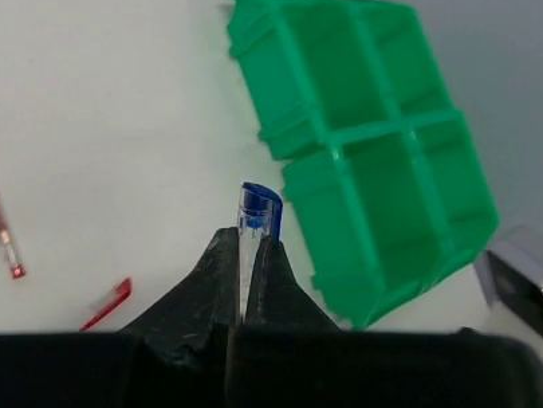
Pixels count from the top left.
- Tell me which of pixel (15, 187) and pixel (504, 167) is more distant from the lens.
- pixel (504, 167)
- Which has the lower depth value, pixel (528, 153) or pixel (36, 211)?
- pixel (36, 211)
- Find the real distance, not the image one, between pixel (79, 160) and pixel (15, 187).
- 2.0 inches
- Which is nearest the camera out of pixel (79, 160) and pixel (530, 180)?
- pixel (79, 160)
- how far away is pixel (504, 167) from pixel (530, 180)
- 1.4 inches
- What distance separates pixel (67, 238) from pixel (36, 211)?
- 1.1 inches
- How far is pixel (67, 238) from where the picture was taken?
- 14.8 inches
